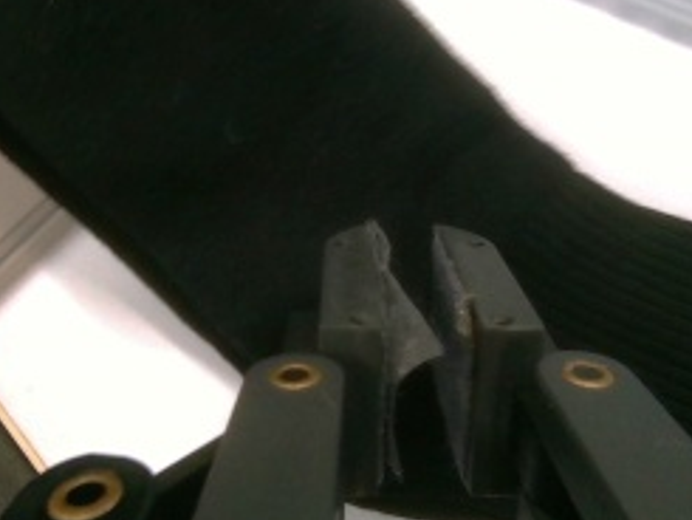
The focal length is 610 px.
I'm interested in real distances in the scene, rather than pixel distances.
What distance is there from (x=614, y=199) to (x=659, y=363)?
43mm

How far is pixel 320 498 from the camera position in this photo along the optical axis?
50 millimetres

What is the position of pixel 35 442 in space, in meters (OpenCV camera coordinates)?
(-0.076, 0.045, 0.151)

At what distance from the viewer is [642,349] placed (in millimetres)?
134

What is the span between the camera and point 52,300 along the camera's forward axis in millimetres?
168

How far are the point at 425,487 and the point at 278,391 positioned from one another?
6.3 cm

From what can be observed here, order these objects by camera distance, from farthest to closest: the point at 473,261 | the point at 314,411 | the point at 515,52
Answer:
the point at 515,52
the point at 473,261
the point at 314,411

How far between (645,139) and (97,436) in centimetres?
15.9

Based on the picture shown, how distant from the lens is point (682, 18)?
7.01 inches

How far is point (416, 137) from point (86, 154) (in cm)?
8.0

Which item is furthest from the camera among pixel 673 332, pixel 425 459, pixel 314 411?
pixel 673 332

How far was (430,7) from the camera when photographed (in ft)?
0.644

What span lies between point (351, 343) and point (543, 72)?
138mm

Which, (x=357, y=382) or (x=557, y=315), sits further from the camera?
(x=557, y=315)

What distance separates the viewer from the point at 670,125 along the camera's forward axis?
163mm

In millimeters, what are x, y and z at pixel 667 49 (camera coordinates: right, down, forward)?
(93, -61, 174)

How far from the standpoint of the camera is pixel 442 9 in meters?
0.195

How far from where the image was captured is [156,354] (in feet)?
0.514

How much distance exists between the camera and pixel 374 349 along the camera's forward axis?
0.070 metres

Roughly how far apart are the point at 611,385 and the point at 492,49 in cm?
14.3

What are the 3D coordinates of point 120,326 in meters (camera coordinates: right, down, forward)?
(-0.059, 0.017, 0.162)

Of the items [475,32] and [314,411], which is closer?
[314,411]

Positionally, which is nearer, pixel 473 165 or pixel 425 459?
pixel 425 459
